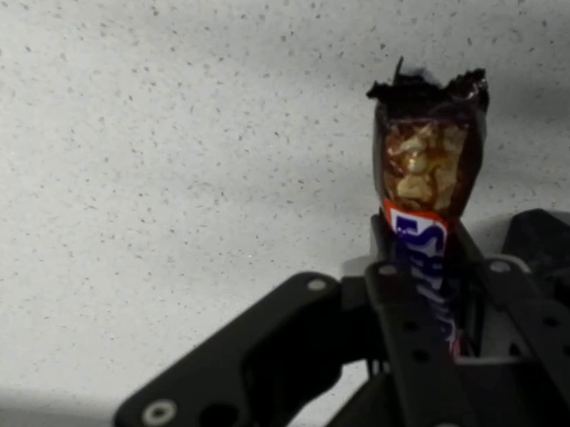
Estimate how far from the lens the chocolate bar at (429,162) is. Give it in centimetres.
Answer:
It's 13.8 cm away.
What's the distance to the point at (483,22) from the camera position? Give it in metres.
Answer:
Roughly 0.213 m from the viewpoint.
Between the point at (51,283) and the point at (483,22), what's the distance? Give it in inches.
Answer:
About 12.0 in apart.
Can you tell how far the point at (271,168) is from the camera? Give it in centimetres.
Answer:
I'd say 27.2 cm.
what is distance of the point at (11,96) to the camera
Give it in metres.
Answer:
I'd say 0.260 m.
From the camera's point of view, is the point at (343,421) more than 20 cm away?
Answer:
no
